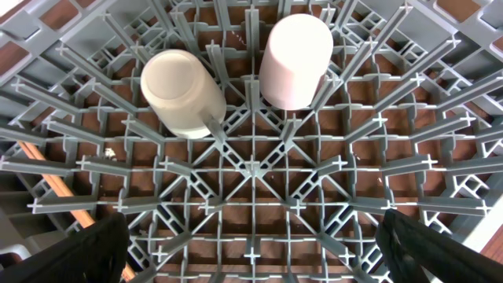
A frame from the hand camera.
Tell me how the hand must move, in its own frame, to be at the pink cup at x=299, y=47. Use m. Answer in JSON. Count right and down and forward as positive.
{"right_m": 0.043, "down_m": -0.053, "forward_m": 0.162}
